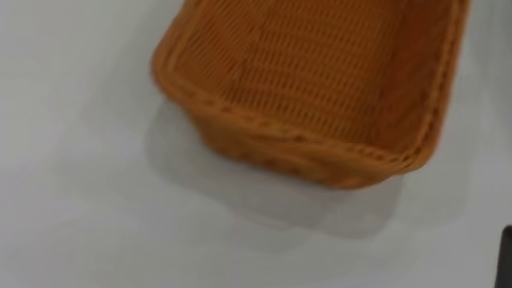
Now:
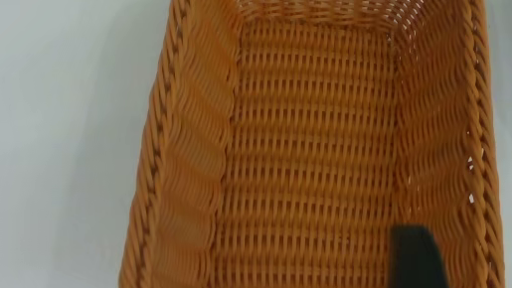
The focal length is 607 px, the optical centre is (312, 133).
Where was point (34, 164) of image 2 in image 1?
[105, 17]
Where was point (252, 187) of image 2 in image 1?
[265, 69]
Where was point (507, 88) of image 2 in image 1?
[492, 60]
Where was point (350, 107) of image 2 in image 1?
[358, 37]
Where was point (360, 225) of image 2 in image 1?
[344, 114]
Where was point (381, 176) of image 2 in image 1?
[370, 88]
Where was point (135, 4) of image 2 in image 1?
out of view
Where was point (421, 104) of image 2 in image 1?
[414, 40]
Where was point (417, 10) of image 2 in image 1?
out of view
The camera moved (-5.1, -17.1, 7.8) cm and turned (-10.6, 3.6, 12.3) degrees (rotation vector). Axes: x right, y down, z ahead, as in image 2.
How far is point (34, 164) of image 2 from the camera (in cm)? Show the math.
Same point in image 1: (105, 17)
Lens distortion: small
With the camera's turn undone = (105, 17) rotated by (10.6, -3.6, -12.3) degrees = (16, -53)
Shift in y = -53 - 164 = -217 px
Pixels from centre = -53 - 133 = -186 px
Depth = (focal length × move down - pixels from centre × move ahead) / shift = (607 × (-17.1) - (-186) × 7.8) / (-217) = (-10379.7 - (-1450.8)) / (-217) = -8928.9 / (-217) = 41.1 cm
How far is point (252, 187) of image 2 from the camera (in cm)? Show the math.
Same point in image 1: (265, 69)
Lens distortion: small
With the camera's turn undone = (265, 69) rotated by (10.6, -3.6, -12.3) degrees = (199, -32)
Shift in y = -32 - 187 = -219 px
Pixels from centre = -32 - 133 = -165 px
Depth = (focal length × move down - pixels from centre × move ahead) / shift = (607 × (-17.1) - (-165) × 7.8) / (-219) = (-10379.7 - (-1287)) / (-219) = -9092.7 / (-219) = 41.5 cm
